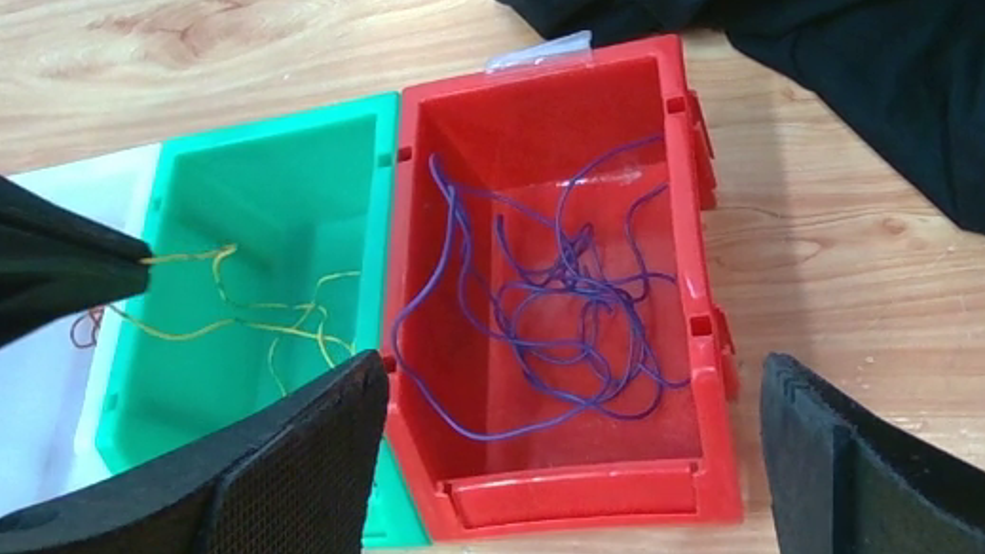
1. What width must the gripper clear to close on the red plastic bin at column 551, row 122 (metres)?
0.118 m
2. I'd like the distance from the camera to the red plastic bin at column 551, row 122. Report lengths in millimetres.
353 mm
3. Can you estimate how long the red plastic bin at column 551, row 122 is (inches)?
7.1 in
